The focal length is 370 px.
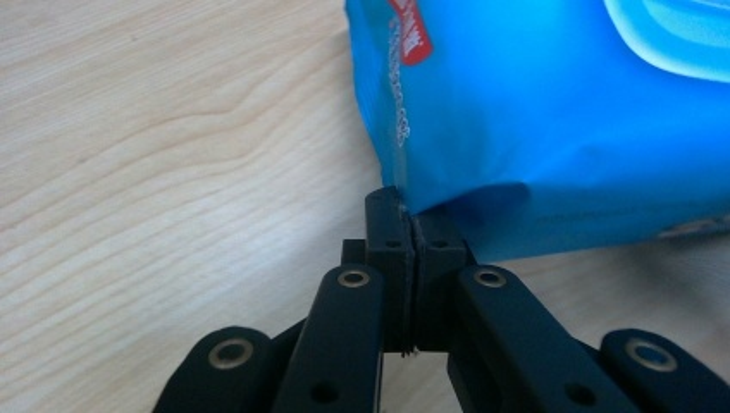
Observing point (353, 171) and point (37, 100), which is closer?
point (353, 171)

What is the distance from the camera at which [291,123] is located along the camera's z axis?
158 millimetres

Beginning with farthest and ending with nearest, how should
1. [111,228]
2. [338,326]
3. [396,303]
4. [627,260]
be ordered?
[111,228] → [627,260] → [396,303] → [338,326]

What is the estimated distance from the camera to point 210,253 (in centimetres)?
13.7

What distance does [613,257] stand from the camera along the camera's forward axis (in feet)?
0.402

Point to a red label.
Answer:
[410,35]

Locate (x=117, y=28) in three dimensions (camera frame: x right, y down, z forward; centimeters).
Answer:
(-12.7, -9.2, 19.1)

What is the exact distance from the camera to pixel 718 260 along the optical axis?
0.391 feet

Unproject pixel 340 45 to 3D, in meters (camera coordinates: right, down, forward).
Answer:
(-0.011, -0.074, 0.172)

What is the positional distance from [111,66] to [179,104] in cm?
4.8

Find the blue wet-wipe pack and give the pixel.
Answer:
[553, 112]

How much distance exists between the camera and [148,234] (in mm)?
143

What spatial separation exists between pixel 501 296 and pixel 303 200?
0.092 metres

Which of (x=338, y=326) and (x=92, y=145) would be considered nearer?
(x=338, y=326)

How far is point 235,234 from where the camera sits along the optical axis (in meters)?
0.140

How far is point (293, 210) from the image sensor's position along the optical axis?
0.465 ft

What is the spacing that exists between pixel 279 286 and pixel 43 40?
0.188 meters

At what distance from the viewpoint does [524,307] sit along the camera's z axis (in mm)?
64

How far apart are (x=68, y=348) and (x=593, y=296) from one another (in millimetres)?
177
